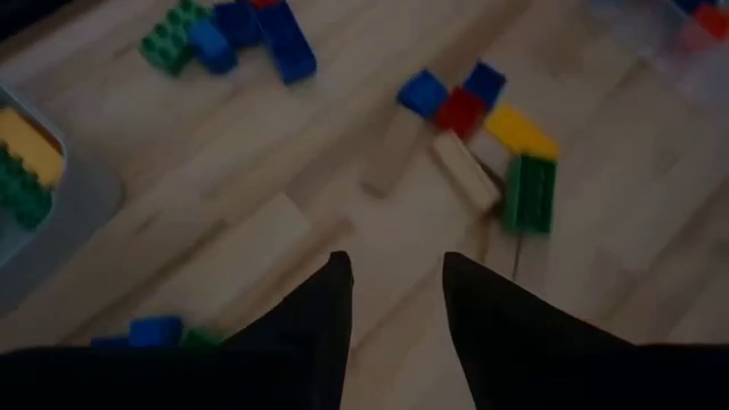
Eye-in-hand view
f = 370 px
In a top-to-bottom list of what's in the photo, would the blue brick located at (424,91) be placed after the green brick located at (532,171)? No
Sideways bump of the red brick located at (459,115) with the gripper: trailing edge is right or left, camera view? Left
